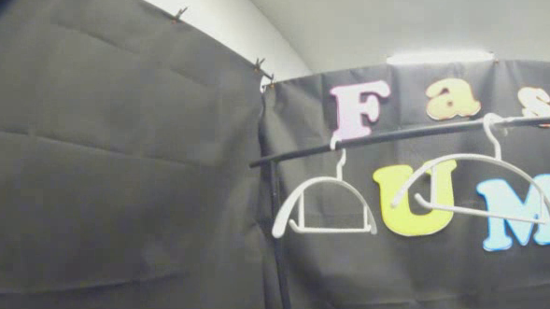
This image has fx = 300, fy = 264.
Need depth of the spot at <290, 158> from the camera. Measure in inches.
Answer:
25.1 inches
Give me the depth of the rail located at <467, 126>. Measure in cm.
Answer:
44.4 centimeters
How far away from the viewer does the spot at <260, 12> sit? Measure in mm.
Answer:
2515 millimeters
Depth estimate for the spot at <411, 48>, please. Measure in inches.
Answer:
98.7 inches
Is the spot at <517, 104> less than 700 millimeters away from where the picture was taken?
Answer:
No
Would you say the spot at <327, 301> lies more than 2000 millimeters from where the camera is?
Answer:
No
